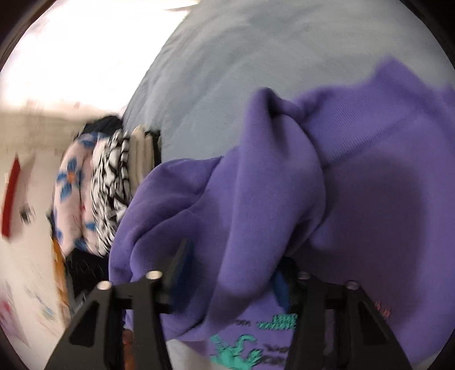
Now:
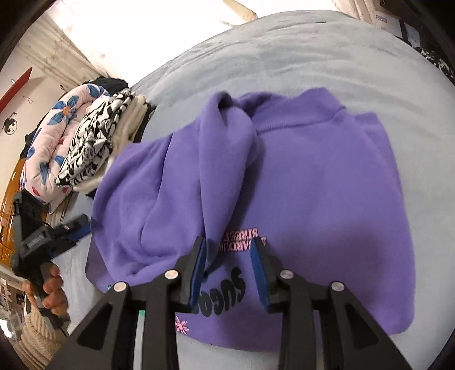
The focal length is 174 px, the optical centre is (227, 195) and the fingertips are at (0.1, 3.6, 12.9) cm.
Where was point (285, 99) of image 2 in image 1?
[351, 88]
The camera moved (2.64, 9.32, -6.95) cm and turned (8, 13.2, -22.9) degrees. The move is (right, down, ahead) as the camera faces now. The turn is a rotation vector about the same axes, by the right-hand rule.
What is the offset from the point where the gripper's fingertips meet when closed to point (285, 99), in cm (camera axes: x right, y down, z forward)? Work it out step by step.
In image 1: (351, 88)
Lens distortion: too large to triangulate
Depth ≈ 19.0 cm
Right of the camera ≈ 7.4 cm
Down from the camera ≈ -12.4 cm
Offset = (right, down, depth) - fingertips = (7.4, -12.4, 19.0) - (0.1, 3.6, 12.9) = (7.3, -16.0, 6.1) cm
Would closing now pinch that exact spot? no
